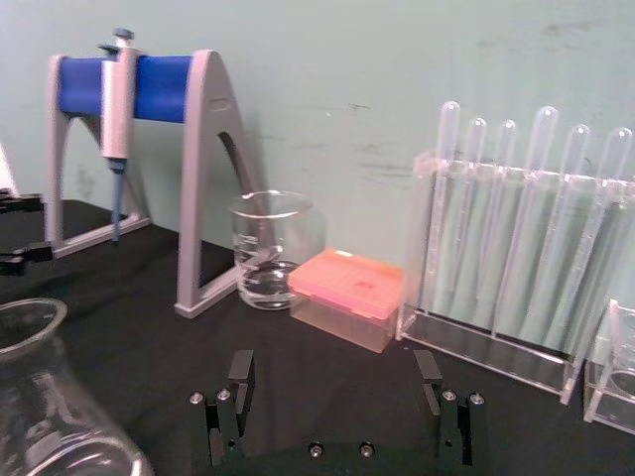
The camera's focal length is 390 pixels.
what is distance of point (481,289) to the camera It's about 399 mm away.
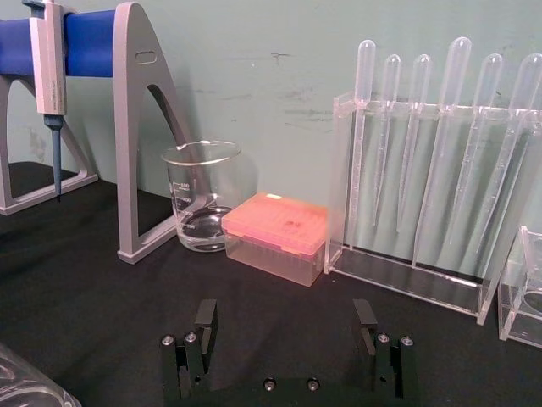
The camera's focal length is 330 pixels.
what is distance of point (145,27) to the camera It's about 344 mm away.
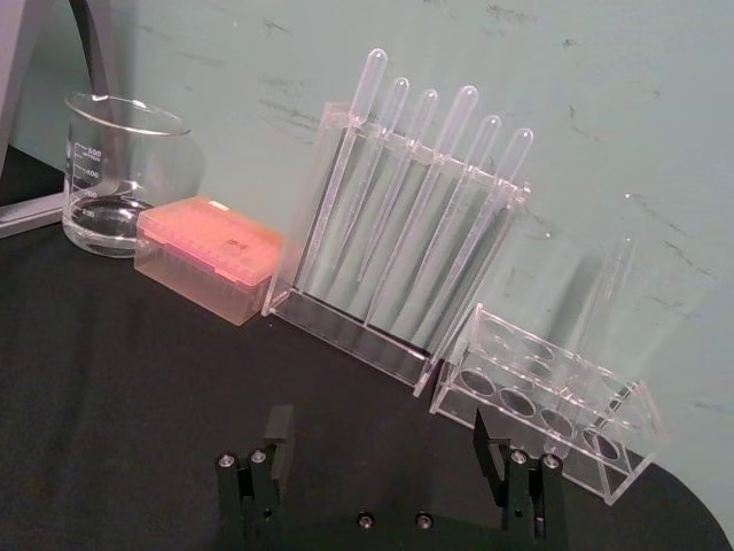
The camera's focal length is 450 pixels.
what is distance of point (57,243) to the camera It's about 380 mm away.
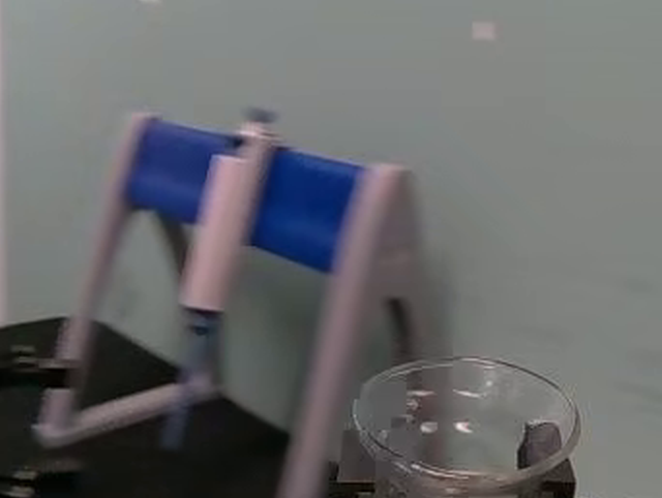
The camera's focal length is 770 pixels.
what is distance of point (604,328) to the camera It's about 449 mm away.
